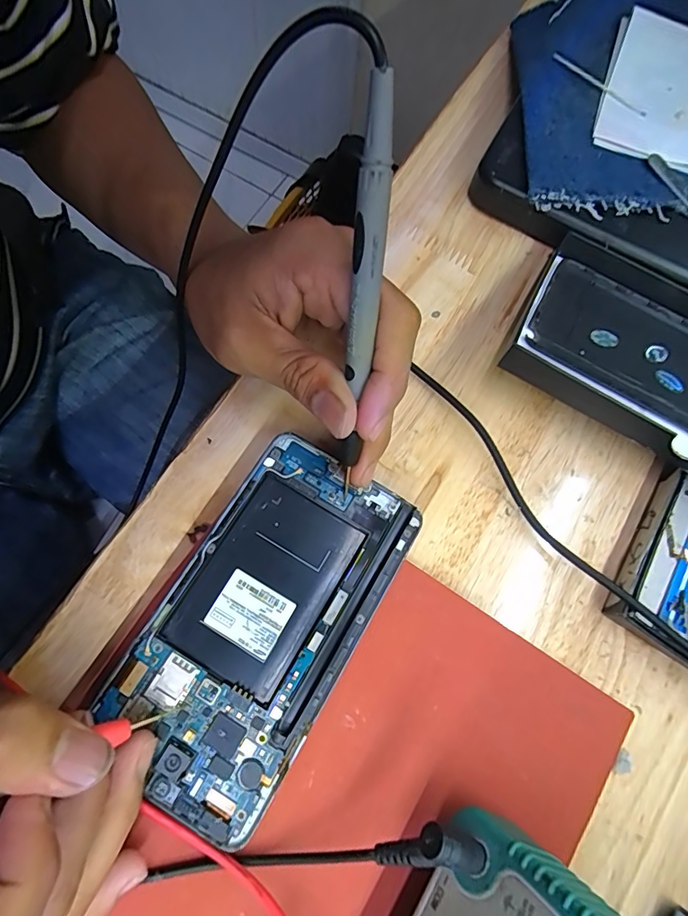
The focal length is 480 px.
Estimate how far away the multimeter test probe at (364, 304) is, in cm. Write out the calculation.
Edges: (385, 66), (344, 490)
True span parallel to the image plane ~ 15.2 cm
Span in pixels = sqrt((385 - 344)**2 + (490 - 66)**2) = 426 px
Distance = focal length * true span / span in pixels = 480 * 15.2 / 426 = 17.1 cm
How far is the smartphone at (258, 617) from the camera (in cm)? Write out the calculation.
Edges: (379, 484), (181, 823)
True span parallel to the image plane ~ 16.3 cm
Span in pixels = sqrt((379 - 181)**2 + (823 - 484)**2) = 393 px
Distance = focal length * true span / span in pixels = 480 * 16.3 / 393 = 19.9 cm
